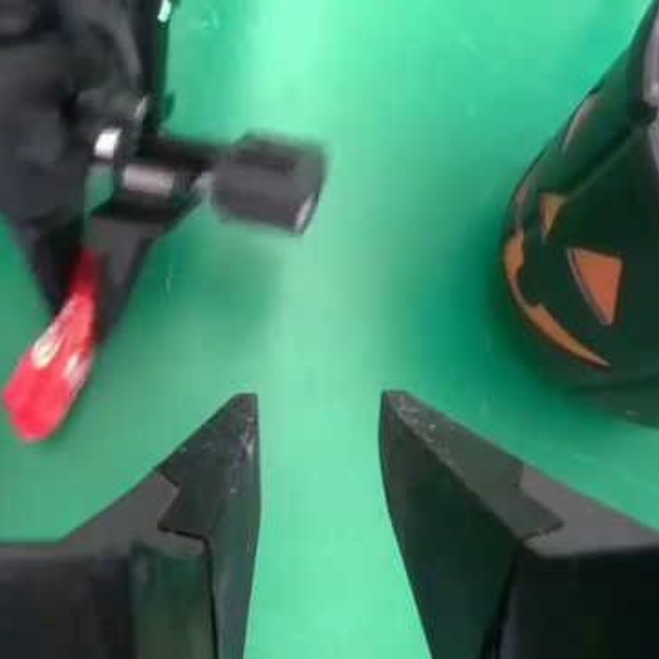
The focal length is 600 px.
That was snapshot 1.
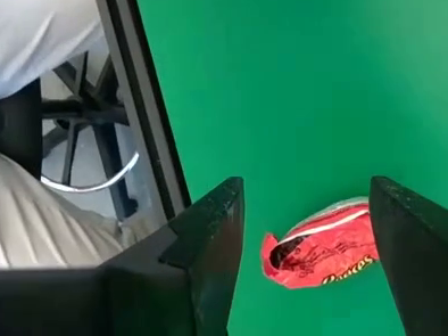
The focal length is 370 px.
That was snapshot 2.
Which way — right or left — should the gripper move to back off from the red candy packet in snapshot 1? right
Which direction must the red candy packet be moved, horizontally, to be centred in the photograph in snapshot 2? left
